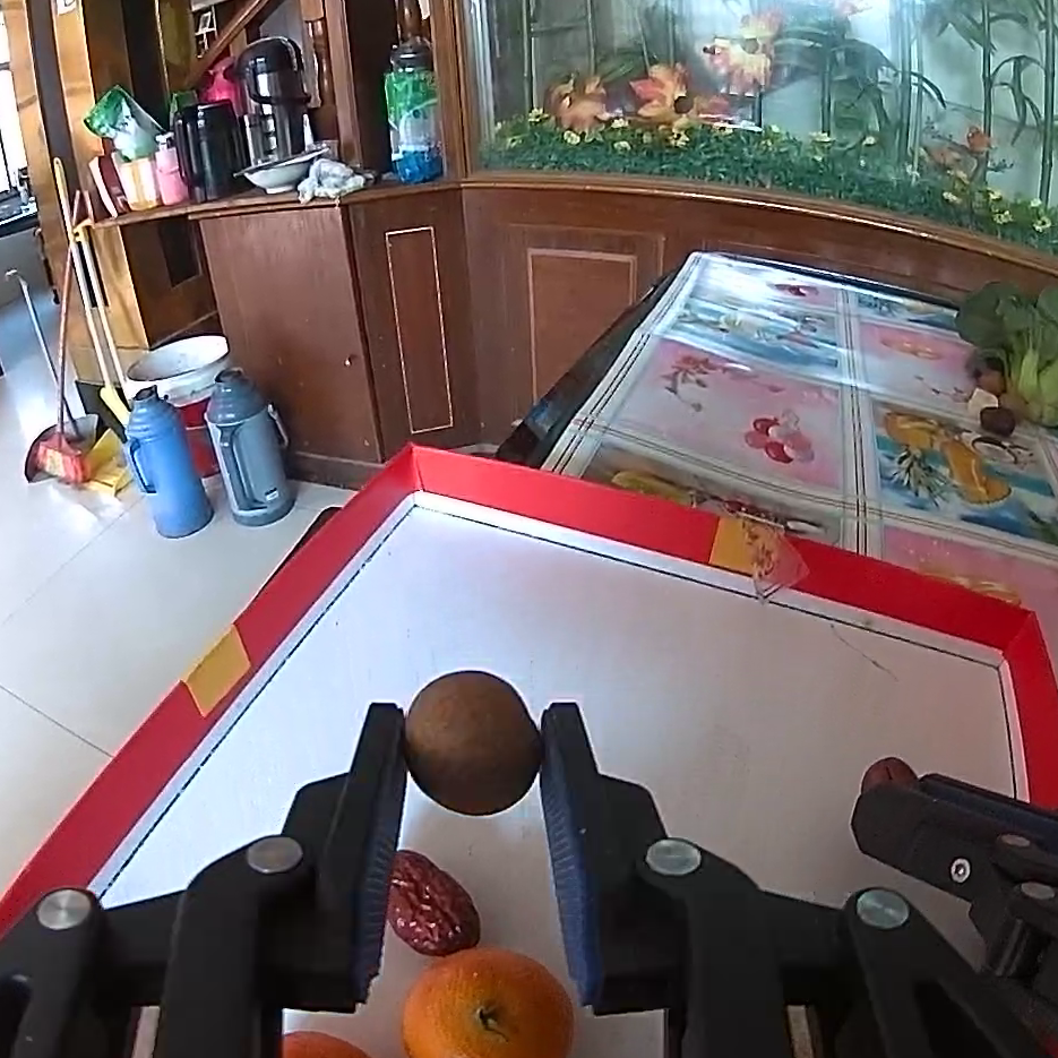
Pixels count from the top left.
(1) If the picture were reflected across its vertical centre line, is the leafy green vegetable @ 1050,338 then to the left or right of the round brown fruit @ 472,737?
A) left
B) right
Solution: A
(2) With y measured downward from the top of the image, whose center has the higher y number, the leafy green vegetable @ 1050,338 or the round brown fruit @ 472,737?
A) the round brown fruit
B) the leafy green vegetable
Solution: A
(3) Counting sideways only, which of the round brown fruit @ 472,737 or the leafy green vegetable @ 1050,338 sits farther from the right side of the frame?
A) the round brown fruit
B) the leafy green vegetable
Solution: A
